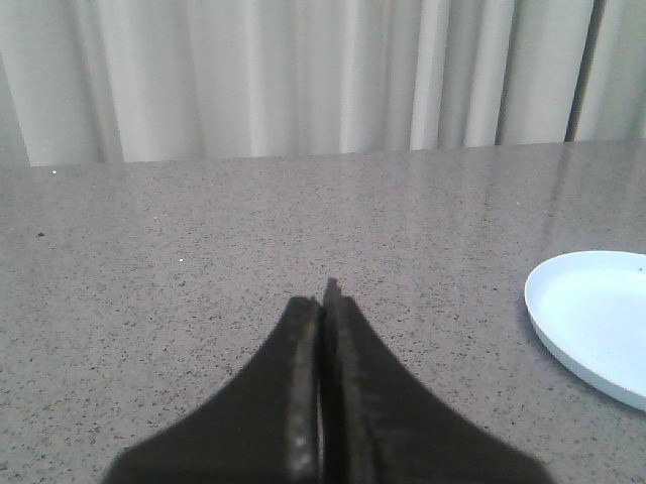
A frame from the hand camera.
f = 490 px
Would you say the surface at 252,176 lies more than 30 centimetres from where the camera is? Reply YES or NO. YES.
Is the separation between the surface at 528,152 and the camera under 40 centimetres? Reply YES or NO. NO.
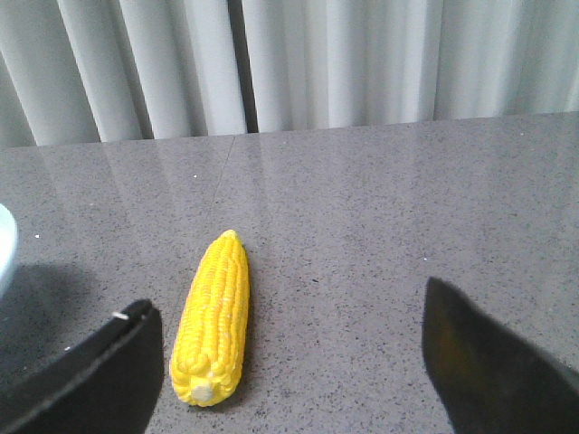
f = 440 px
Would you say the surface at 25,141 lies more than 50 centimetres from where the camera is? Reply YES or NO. YES.
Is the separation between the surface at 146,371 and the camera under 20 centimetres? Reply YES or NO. YES.
